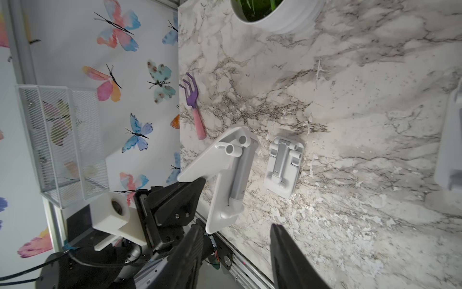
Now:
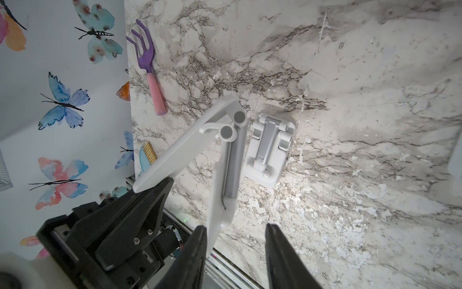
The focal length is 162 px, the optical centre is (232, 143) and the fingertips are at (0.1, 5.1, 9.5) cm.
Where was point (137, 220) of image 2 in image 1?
[179, 201]
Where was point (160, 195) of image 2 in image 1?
[196, 189]
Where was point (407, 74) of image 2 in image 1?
[388, 102]
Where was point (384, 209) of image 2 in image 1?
[388, 218]
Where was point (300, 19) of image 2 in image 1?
[301, 66]
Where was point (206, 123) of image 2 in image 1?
[219, 142]
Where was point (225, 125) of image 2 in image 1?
[229, 144]
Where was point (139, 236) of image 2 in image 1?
[179, 214]
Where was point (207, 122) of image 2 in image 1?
[220, 141]
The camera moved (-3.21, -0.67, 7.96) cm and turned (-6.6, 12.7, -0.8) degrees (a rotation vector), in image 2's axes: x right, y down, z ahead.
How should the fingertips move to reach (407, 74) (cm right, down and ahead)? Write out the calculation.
Same point in image 1: (388, 102)
Lens distortion: small
Without the rotation = (388, 102) rotated by (6.6, -12.7, 0.8) degrees = (334, 92)
Shift in x = 334 - 407 = -73 px
Pixels from centre = 334 - 232 = 102 px
Depth = (focal length * move right - pixels from centre * move ahead) / shift = (162 * (-3.21) - 102 * 7.96) / (-73) = (-520.02 - 811.92) / (-73) = -1331.94 / (-73) = 18.2 cm
Right of the camera ~ 19.9 cm
Down from the camera ~ -7.3 cm
From the fingertips = (right, down, depth) - fingertips = (19.9, -7.3, 18.2) - (0.1, 5.1, 9.5) = (19.8, -12.4, 8.7) cm
Between the fingers? no
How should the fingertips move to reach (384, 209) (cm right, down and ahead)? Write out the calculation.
Same point in image 1: (388, 218)
Lens distortion: small
Without the rotation = (388, 218) rotated by (6.6, -12.7, 0.8) degrees = (325, 188)
Shift in x = 325 - 384 = -59 px
Pixels from centre = 325 - 232 = 93 px
Depth = (focal length * move right - pixels from centre * move ahead) / shift = (162 * (-3.21) - 93 * 7.96) / (-59) = (-520.02 - 740.28) / (-59) = -1260.3 / (-59) = 21.4 cm
Right of the camera ~ 20.2 cm
Down from the camera ~ 8.2 cm
From the fingertips = (right, down, depth) - fingertips = (20.2, 8.2, 21.4) - (0.1, 5.1, 9.5) = (20.1, 3.1, 11.9) cm
Between the fingers? no
